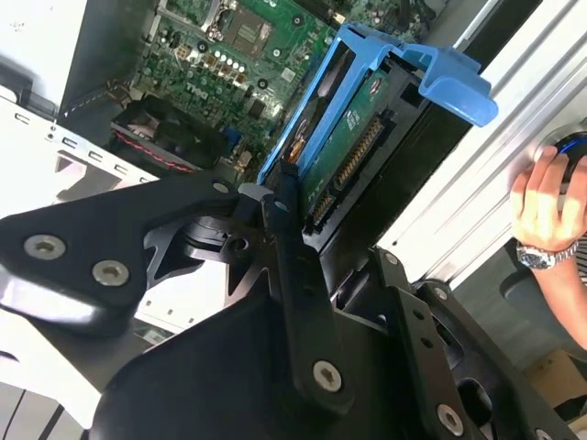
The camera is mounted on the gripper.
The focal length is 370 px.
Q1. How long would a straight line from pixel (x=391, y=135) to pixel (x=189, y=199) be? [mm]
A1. It comes to 63mm.

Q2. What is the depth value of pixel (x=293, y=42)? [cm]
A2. 38.6cm.

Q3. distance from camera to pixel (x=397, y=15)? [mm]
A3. Close to 363mm.

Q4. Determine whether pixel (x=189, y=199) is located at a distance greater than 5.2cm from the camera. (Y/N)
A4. Y

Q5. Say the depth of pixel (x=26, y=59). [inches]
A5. I'd estimate 10.7in.

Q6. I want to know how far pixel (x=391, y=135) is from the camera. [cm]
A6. 11.2cm or so.

